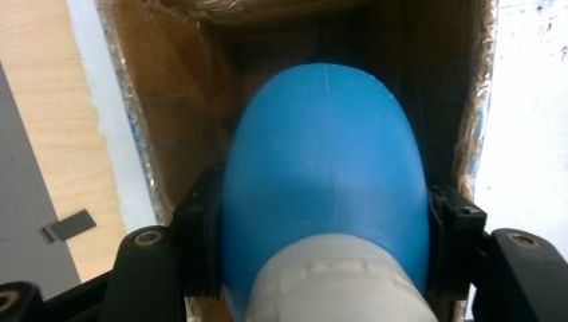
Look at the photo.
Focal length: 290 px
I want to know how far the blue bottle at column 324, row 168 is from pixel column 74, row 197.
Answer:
31.5 centimeters
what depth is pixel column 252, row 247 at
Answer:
7.2 centimeters
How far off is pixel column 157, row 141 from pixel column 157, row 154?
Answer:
0.4 centimeters
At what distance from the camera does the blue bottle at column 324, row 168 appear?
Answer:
7.2 centimeters
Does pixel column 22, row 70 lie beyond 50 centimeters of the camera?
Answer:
No
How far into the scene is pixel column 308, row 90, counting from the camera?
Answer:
8.1 centimeters
